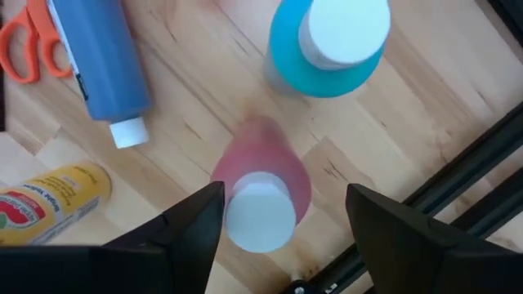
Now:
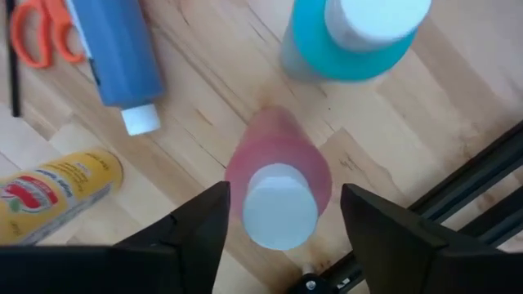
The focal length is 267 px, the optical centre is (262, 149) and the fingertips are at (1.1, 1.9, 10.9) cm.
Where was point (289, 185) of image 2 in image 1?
[270, 192]
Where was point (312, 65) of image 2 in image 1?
[289, 82]
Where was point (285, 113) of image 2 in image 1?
[270, 123]
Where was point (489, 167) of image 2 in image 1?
[464, 171]
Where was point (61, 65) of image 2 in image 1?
[48, 80]
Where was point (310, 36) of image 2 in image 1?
[286, 54]
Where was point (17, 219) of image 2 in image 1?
[4, 235]
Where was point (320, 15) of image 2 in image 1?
[295, 34]
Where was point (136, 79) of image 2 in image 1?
[124, 94]
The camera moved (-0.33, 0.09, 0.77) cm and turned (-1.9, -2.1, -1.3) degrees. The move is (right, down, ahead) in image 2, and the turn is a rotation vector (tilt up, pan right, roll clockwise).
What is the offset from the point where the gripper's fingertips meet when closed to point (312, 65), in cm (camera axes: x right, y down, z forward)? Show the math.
Match in image 1: (289, 82)
Lens distortion: small
With the camera's turn undone = (289, 82) rotated by (1.9, 2.1, 1.3) degrees = (301, 73)
Shift in x = 301 - 312 = -11 px
Pixels from centre = 301 - 262 = 39 px
Depth = (focal length · move right - pixels from centre · move ahead) / shift = (267 · (-0.33) - 39 · 0.77) / (-11) = (-88.11 - 30.03) / (-11) = -118.14 / (-11) = 10.7 cm
Right of the camera = (x - centre x) · depth / focal length = (312 - 262) · 10.7 / 267 = 2.0 cm
Down from the camera = (y - centre y) · depth / focal length = (65 - 149) · 10.7 / 267 = -3.4 cm
From the fingertips = (right, down, depth) - fingertips = (2.0, -3.4, 10.7) - (1.1, 1.9, 10.9) = (0.9, -5.3, -0.2) cm
Between the fingers? no
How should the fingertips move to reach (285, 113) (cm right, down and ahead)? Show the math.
Match in image 1: (270, 123)
Lens distortion: small
With the camera's turn undone = (270, 123) rotated by (1.9, 2.1, 1.3) degrees = (281, 114)
Shift in x = 281 - 285 = -4 px, too small to triangulate
Depth ≈ 22.9 cm
Right of the camera = (x - centre x) · depth / focal length = (285 - 262) · 22.9 / 267 = 2.0 cm
Down from the camera = (y - centre y) · depth / focal length = (113 - 149) · 22.9 / 267 = -3.1 cm
From the fingertips = (right, down, depth) - fingertips = (2.0, -3.1, 22.9) - (1.1, 1.9, 10.9) = (0.9, -5.0, 12.0) cm
Between the fingers? no
